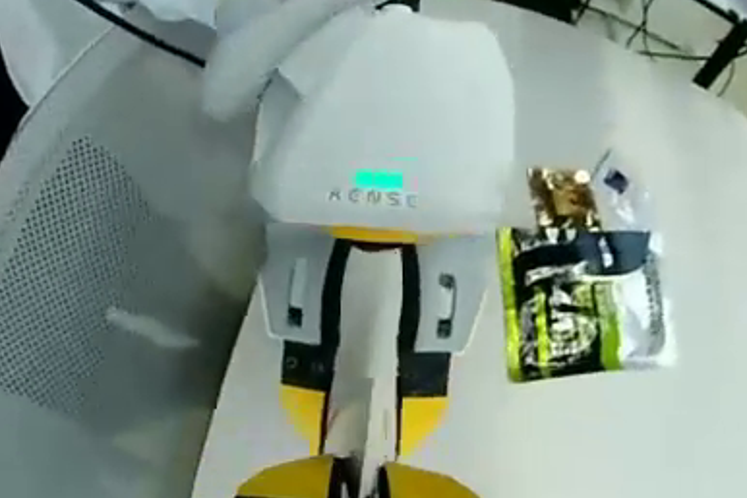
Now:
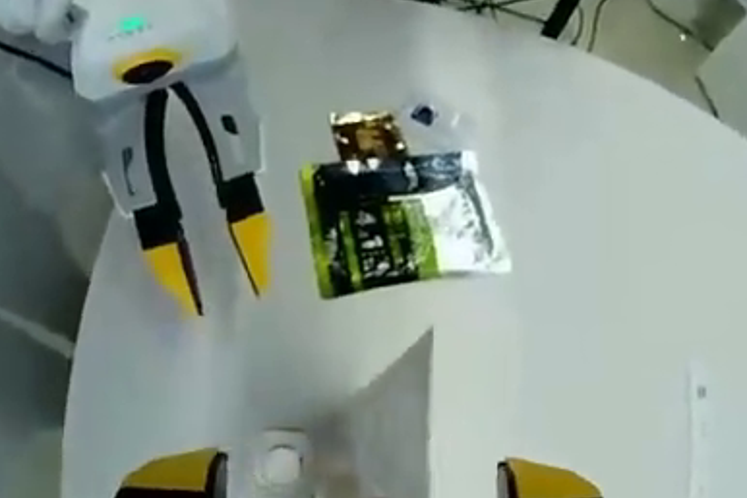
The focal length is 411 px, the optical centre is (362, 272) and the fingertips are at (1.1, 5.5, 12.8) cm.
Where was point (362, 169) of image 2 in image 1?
[560, 240]
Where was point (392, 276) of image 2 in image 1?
[576, 364]
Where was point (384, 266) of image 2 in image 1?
[570, 351]
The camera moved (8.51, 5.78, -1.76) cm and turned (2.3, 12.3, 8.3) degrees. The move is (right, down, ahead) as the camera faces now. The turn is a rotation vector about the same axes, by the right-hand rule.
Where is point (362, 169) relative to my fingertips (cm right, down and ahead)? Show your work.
Match in image 1: (560, 240)
Lens distortion: too large to triangulate
Estimated depth: about 34.5 cm
Right of the camera: about 0.0 cm
Down from the camera: about -8.9 cm
Offset = (right, down, depth) - fingertips = (0.0, -8.9, 34.5) - (1.1, 5.5, 12.8) = (-1.1, -14.4, 21.7) cm
Between the fingers? no
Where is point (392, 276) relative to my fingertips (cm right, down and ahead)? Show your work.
Match in image 1: (576, 364)
Lens distortion: too large to triangulate
Estimated depth: about 31.4 cm
Right of the camera = (x - centre x) * depth / focal length = (392 - 362) * 31.4 / 411 = 2.3 cm
Down from the camera = (y - centre y) * depth / focal length = (276 - 272) * 31.4 / 411 = 0.3 cm
Offset = (right, down, depth) - fingertips = (2.3, 0.3, 31.4) - (1.1, 5.5, 12.8) = (1.2, -5.2, 18.6) cm
Between the fingers? no
